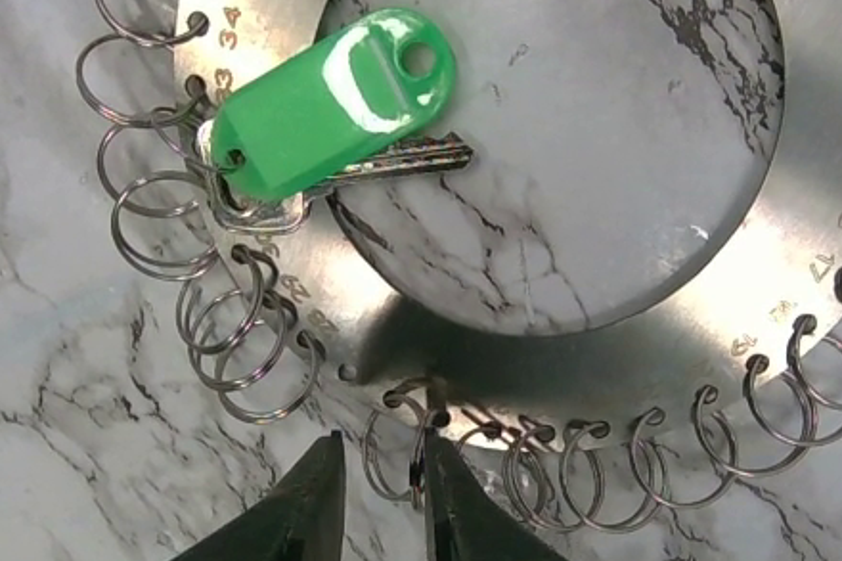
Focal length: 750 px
Along its longest axis, how long is the green key?
Answer: 4.9 cm
